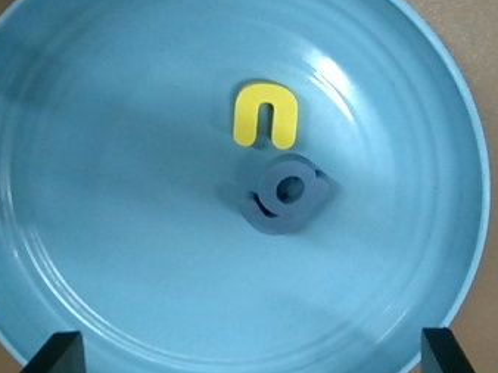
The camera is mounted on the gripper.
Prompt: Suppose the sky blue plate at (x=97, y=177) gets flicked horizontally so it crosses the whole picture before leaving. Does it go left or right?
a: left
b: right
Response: b

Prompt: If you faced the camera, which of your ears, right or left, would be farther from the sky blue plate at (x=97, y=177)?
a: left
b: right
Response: a

